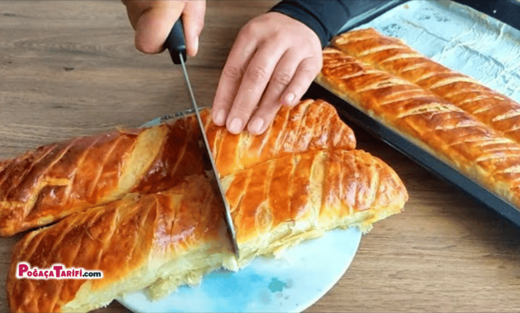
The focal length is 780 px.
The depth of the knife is 34 inches.
